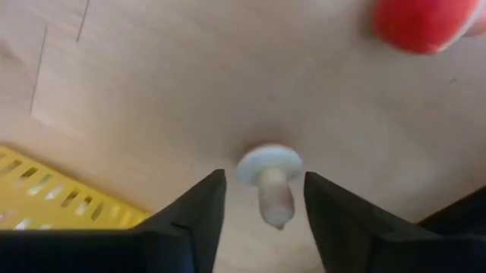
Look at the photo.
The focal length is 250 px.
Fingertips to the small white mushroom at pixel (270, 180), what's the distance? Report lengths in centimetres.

0.7 centimetres.

